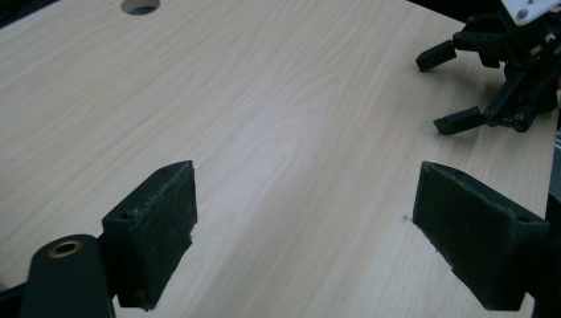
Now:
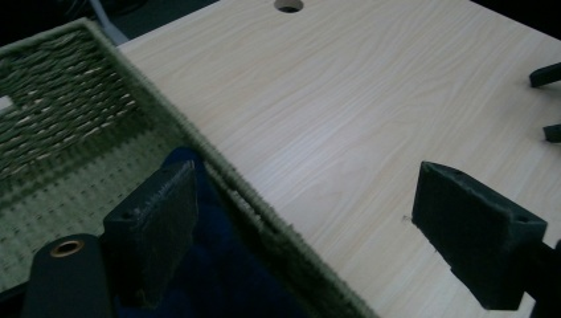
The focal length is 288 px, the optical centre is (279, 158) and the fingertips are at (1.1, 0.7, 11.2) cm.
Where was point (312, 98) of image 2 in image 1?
[167, 127]
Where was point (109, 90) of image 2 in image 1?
out of view
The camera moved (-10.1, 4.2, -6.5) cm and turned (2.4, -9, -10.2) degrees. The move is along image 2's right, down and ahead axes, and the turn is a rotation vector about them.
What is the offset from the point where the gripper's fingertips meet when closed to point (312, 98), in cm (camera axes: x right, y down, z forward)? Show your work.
Match in image 1: (167, 127)
Lens distortion: small
With the camera's turn undone = (167, 127) rotated by (-2.4, 9, 10.2) degrees = (222, 126)
Shift in x = 222 - 312 = -90 px
Pixels from centre = 222 - 279 = -57 px
Depth = (focal length * move right - pixels from centre * move ahead) / shift = (288 * (-10.1) - (-57) * (-6.5)) / (-90) = (-2908.8 - 370.5) / (-90) = -3279.3 / (-90) = 36.4 cm
Right of the camera = (x - centre x) * depth / focal length = (312 - 279) * 36.4 / 288 = 4.2 cm
Down from the camera = (y - centre y) * depth / focal length = (98 - 158) * 36.4 / 288 = -7.6 cm
From the fingertips = (right, down, depth) - fingertips = (4.2, -7.6, 36.4) - (1.1, 0.7, 11.2) = (3.1, -8.3, 25.2) cm
Would closing now pinch that exact spot? no
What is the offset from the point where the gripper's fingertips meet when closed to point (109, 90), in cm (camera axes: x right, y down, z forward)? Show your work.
Match in image 1: out of view, so can't triangulate
Depth by eye ~ 29.2 cm
Right of the camera ~ -17.4 cm
Down from the camera ~ -6.9 cm
From the fingertips = (right, down, depth) - fingertips = (-17.4, -6.9, 29.2) - (1.1, 0.7, 11.2) = (-18.5, -7.6, 18.0) cm
Would closing now pinch that exact spot? no
